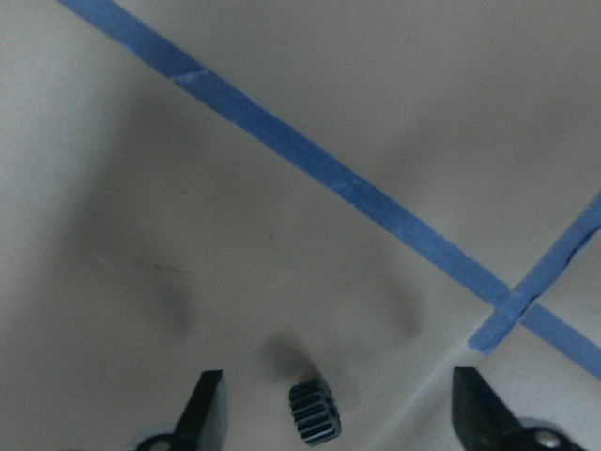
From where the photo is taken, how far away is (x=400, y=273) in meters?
0.157

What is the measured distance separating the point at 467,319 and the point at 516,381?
3.3 cm

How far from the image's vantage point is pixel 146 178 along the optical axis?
0.493ft

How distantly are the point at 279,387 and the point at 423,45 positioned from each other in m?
0.133

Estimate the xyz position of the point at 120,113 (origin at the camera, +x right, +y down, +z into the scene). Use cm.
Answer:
(-6.1, -3.8, 14.5)

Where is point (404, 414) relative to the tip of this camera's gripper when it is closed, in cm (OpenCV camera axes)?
(2.7, 1.6, 1.1)

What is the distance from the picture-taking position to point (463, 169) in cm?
14.8

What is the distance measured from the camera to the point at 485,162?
14.7 centimetres

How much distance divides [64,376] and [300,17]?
158 mm

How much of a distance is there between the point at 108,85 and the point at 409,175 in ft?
0.343

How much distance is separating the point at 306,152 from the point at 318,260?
3.9 cm

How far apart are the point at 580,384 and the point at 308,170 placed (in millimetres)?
133

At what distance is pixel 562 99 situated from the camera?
142 mm

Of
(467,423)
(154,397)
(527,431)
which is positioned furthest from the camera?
(154,397)

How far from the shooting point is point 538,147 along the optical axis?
5.74 inches

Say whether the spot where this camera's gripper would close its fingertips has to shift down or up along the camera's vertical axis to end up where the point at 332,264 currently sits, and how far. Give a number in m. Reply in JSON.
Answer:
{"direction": "up", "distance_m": 0.044}

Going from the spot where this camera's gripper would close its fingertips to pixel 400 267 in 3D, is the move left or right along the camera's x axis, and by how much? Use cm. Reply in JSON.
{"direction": "right", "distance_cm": 2.3}

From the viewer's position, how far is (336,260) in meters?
0.156

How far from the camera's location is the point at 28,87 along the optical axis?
14.4cm

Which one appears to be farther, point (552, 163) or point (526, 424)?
point (526, 424)

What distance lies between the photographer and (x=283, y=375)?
0.168 m

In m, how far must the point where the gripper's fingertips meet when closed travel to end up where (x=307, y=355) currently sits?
0.015

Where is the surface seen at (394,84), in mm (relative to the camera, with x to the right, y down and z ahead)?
(30, -47, 142)

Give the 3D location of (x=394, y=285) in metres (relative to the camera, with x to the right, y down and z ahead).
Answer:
(0.033, 0.021, 0.158)

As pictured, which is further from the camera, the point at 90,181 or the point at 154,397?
the point at 154,397

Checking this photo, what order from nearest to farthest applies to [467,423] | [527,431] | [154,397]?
[527,431] → [467,423] → [154,397]
